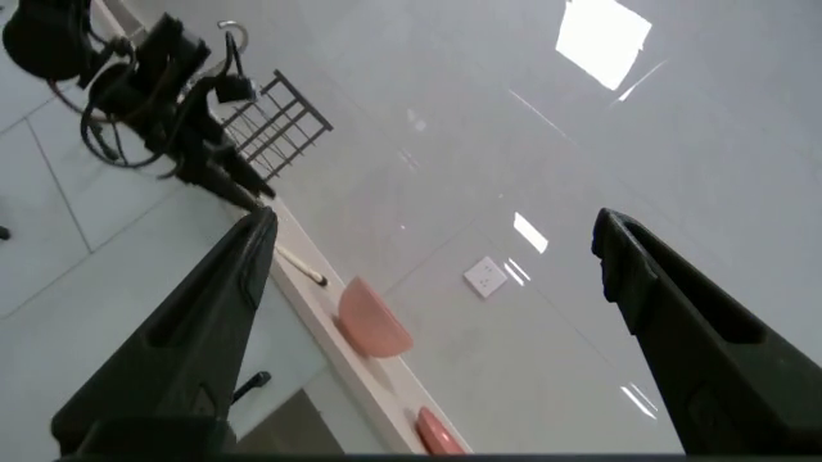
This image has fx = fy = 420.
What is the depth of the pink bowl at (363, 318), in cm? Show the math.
Real size ≈ 12.1 cm
Edges: (342, 292), (392, 356)
Size in the image = √((392 − 342)² + (356 − 292)²) = 81 px
Depth = focal length × real size / size in the image = 420 × 12.1 / 81 = 62.7 cm
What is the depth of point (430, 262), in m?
1.182
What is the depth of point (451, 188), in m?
1.253
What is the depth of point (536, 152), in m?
1.239
